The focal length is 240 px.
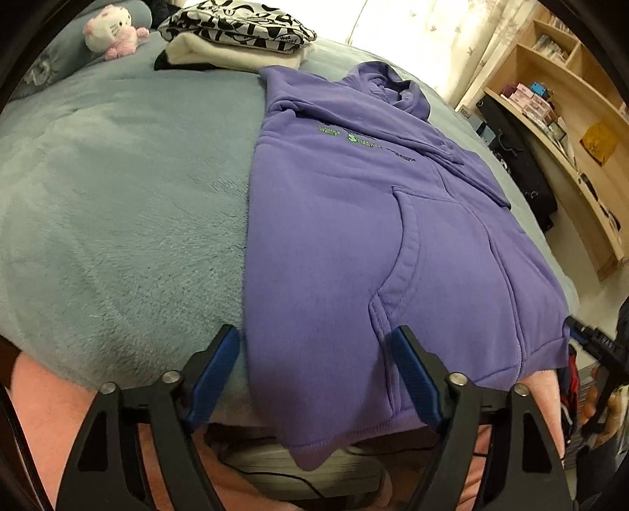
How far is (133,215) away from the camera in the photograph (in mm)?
118

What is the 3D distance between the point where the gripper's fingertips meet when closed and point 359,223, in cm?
7.8

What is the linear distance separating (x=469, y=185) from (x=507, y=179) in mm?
460

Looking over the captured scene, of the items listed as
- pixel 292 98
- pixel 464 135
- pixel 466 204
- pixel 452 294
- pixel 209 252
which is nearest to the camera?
pixel 209 252

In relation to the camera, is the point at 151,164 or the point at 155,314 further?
the point at 151,164

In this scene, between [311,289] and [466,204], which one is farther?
[466,204]

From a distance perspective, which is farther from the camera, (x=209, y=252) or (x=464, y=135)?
(x=464, y=135)

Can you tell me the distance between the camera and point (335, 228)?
0.15 meters

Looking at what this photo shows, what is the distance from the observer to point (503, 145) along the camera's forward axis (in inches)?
33.71

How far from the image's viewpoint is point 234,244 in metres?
0.13

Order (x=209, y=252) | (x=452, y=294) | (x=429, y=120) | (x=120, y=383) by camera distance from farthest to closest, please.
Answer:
(x=429, y=120), (x=452, y=294), (x=209, y=252), (x=120, y=383)

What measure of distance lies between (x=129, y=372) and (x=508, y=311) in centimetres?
26.5

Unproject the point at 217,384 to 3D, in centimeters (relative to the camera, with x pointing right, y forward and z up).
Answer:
(-3.5, 7.7, -4.3)

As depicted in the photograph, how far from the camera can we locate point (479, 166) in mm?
433

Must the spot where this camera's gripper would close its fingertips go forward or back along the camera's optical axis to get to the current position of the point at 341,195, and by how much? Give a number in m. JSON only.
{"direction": "forward", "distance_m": 0.049}

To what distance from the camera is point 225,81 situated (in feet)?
0.89

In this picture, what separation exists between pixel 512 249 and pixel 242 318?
34.8 centimetres

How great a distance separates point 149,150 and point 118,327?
0.15m

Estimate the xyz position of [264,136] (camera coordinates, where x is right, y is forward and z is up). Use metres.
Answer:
(-0.045, 0.195, 0.119)

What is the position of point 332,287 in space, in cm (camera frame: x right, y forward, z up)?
(0.9, 11.9, -0.9)

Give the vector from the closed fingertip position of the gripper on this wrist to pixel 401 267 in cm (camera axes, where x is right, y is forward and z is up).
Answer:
(5.4, 1.3, 3.5)

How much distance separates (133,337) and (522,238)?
0.50m

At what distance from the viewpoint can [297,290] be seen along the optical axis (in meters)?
0.11

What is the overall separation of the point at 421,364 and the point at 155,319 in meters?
0.12

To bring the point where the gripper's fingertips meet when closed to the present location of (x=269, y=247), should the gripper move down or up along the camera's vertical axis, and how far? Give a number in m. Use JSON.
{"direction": "up", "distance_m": 0.045}

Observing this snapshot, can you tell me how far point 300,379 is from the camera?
0.10m

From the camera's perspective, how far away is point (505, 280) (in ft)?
0.60
